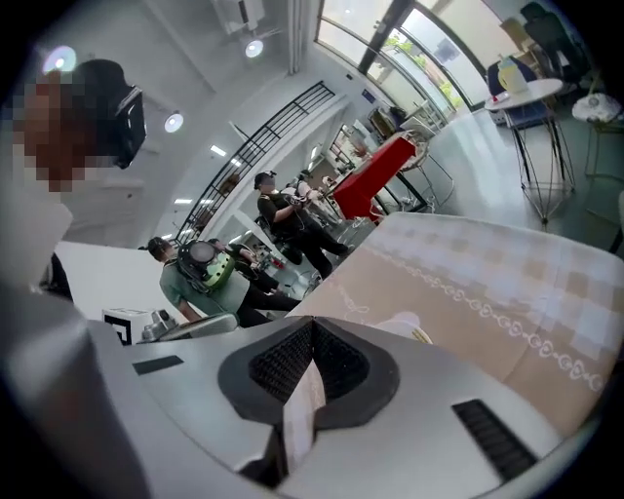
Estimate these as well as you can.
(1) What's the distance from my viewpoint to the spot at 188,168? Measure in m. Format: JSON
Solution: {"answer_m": 4.21}
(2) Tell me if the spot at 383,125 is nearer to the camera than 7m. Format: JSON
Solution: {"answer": true}
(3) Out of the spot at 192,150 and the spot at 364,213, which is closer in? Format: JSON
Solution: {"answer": "spot at 364,213"}
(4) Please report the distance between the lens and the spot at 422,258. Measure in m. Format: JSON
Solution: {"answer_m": 0.28}
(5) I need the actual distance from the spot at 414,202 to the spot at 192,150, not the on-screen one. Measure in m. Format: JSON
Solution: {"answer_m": 6.71}
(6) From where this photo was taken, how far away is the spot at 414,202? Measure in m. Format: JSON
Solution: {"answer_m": 1.53}
